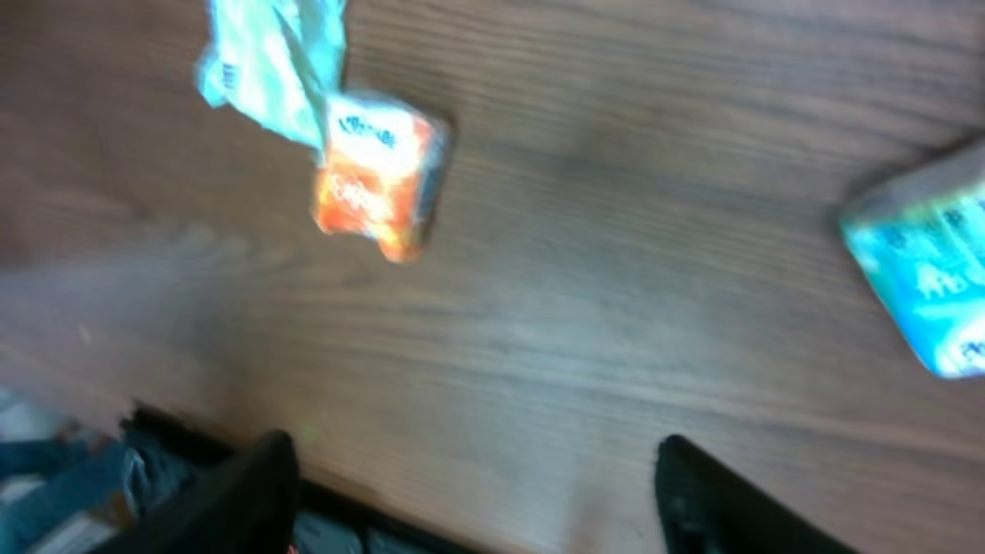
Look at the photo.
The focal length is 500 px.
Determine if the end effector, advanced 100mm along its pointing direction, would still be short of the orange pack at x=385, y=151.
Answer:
yes
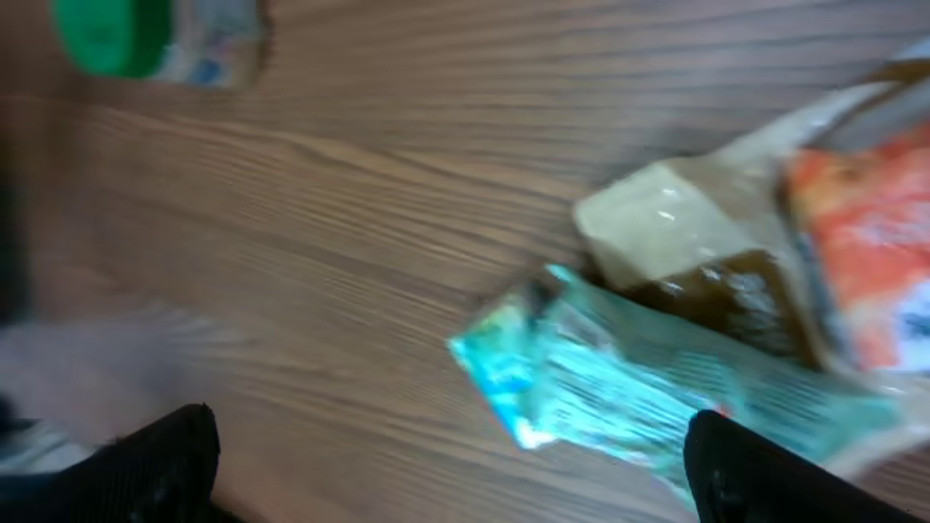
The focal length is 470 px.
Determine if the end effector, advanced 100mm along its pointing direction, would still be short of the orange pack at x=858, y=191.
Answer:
no
